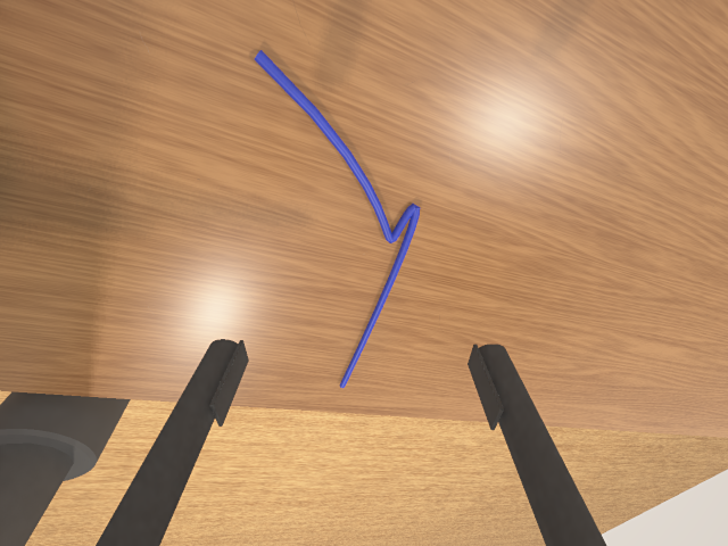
(1) How far away does pixel <391, 84> sit from the point where this was shot in millimetres? Roughly is fine. Format: JSON
Solution: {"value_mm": 157}
(2) what depth is pixel <438, 232> at
Answer in millimetres. Roughly is fine. Format: JSON
Solution: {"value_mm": 212}
(3) Which is closer to where the photo was taken from, pixel <564, 307> or pixel <479, 129>? Format: JSON
Solution: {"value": "pixel <479, 129>"}
